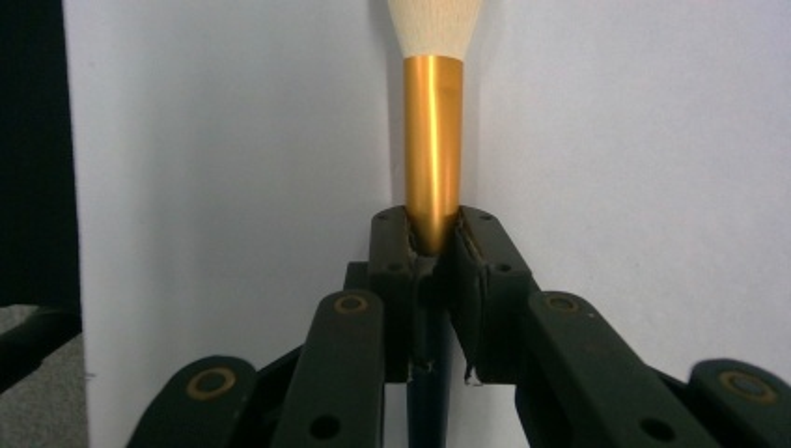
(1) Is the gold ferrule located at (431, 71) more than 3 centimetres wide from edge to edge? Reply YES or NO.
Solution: NO.
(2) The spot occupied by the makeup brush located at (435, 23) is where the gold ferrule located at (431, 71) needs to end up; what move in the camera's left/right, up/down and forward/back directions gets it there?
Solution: 0.1 centimetres right; 0.9 centimetres up; 0.2 centimetres back.
